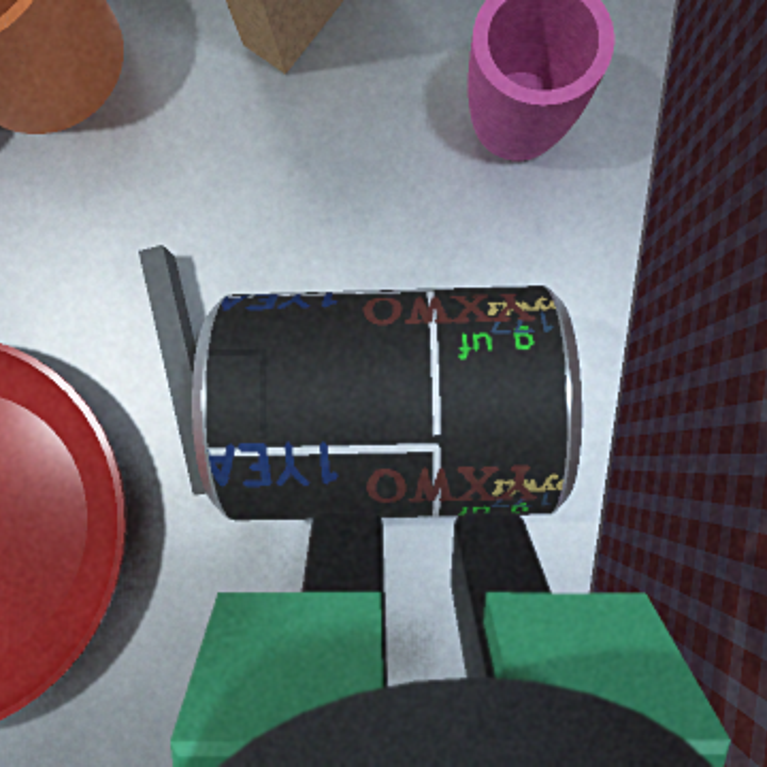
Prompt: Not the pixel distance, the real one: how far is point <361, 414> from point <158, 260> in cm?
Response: 11.8 cm.

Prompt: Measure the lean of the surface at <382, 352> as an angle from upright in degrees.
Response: 72°.

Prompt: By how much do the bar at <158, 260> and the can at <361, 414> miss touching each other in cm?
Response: 0.8 cm.

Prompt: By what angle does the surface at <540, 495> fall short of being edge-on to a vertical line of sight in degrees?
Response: 35°.

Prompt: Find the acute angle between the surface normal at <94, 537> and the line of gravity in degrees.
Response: 21°.

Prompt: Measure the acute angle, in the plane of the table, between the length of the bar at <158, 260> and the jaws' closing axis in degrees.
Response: 75°.

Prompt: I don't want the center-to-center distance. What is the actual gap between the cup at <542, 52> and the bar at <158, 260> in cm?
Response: 12.6 cm.

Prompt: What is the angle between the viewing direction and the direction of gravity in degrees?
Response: 7°.

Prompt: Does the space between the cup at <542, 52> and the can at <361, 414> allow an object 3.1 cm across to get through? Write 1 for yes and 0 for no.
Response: 1

